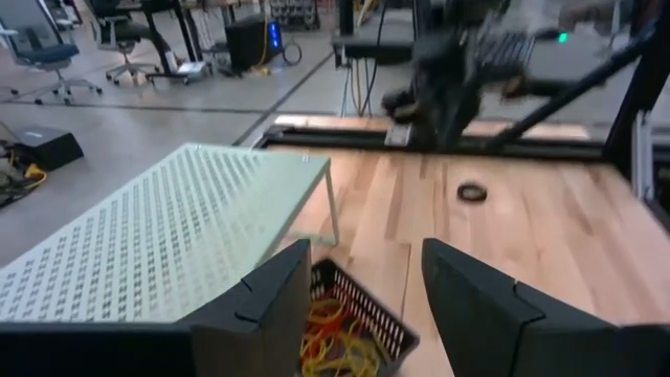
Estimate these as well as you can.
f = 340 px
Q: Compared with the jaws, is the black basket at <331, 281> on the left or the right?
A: The answer is left.
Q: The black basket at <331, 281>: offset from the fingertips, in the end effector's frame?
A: Go 2.0 centimeters left, 20.2 centimeters down and 27.4 centimeters forward.
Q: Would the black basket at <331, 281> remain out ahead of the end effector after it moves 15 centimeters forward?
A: yep
